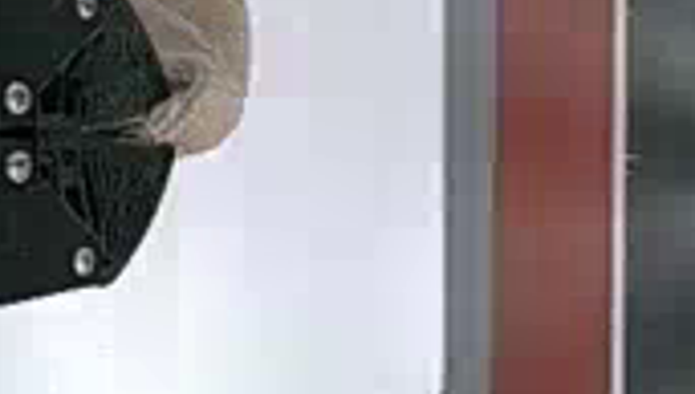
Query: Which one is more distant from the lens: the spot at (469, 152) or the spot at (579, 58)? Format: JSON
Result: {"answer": "spot at (579, 58)"}
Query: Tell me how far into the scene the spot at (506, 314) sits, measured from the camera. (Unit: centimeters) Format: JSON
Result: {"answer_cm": 234}
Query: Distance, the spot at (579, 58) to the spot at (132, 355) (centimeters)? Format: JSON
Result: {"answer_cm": 252}
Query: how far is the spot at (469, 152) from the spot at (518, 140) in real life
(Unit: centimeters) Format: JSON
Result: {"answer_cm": 26}
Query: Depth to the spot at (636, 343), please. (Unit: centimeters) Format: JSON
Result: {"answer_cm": 313}
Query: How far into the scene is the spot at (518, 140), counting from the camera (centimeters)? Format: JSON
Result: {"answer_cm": 238}
